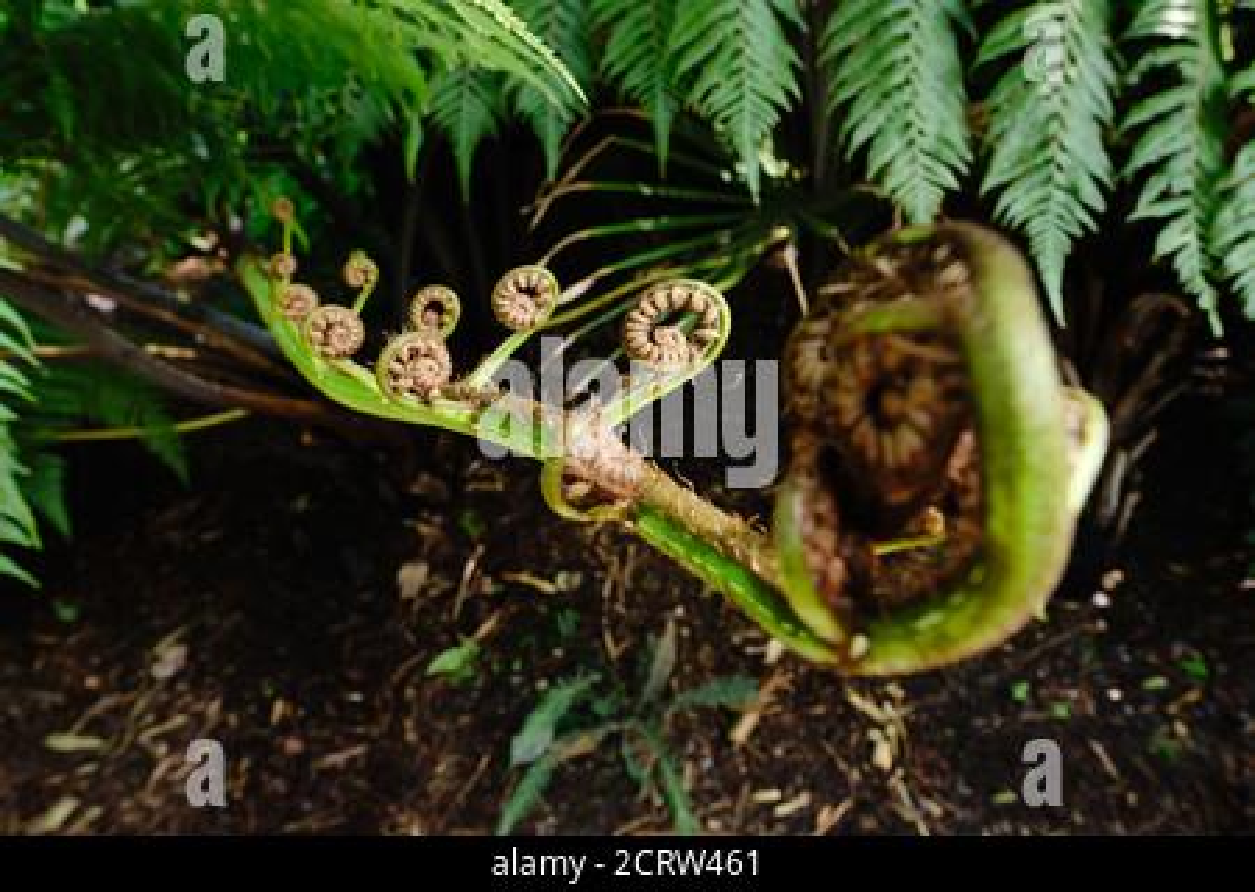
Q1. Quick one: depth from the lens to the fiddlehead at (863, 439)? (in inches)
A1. 14.8

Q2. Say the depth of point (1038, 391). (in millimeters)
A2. 339

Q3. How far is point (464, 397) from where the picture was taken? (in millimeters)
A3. 495

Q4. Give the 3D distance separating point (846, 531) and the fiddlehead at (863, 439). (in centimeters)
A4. 2.4

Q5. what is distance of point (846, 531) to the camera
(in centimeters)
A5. 39.0

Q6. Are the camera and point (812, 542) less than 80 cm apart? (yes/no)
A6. yes

